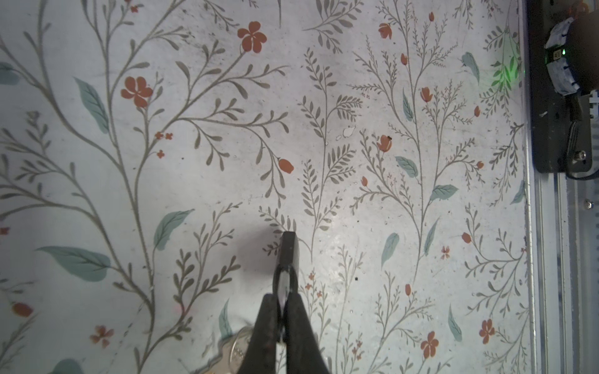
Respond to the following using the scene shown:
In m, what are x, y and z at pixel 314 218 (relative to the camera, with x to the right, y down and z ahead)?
(0.023, 0.022, 0.144)

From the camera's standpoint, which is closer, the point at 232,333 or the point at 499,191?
the point at 232,333

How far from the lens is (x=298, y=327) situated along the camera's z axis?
71 mm

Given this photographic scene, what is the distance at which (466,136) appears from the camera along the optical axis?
0.18 meters

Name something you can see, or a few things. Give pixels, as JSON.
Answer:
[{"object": "small dark lock", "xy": [289, 252]}, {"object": "silvery key ring", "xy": [235, 350]}]

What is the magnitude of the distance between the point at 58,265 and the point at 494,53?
1.166 ft

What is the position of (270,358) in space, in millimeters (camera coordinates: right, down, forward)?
(-3, 47, 60)

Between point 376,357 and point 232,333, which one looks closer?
point 232,333

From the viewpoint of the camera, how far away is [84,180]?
112 mm

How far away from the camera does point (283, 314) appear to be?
0.08 meters

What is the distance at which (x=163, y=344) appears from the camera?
120 mm

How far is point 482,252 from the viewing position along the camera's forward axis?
0.606ft

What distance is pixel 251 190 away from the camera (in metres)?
0.13

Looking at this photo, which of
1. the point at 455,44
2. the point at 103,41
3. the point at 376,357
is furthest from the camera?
the point at 455,44

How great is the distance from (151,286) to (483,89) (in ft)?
0.97

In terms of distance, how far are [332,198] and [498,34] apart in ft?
0.72

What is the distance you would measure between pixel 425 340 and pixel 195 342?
0.17 m

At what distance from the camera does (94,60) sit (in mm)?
114
